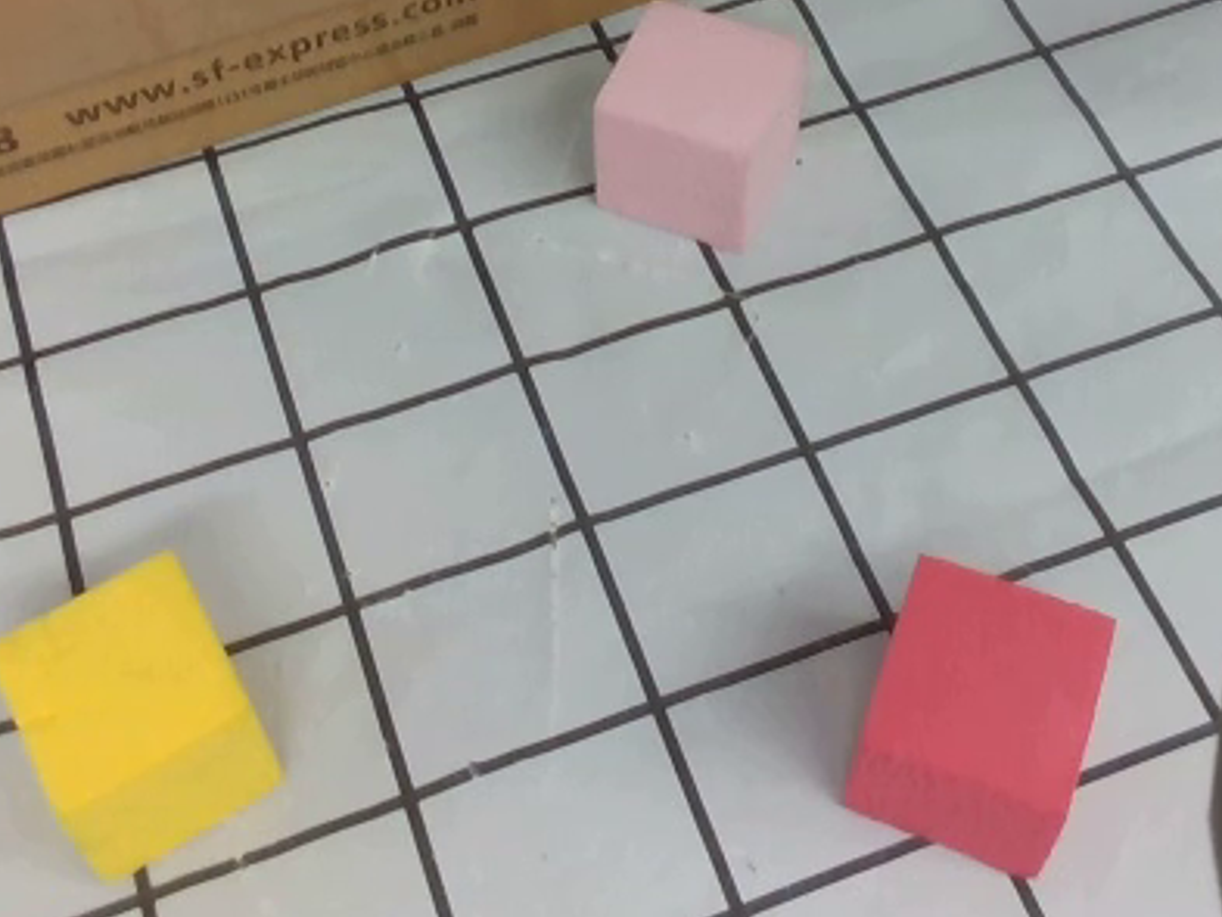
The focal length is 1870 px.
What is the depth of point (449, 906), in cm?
33.5
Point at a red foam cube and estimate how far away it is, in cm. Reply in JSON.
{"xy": [981, 713], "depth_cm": 31.9}
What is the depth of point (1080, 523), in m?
0.379
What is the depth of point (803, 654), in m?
0.363
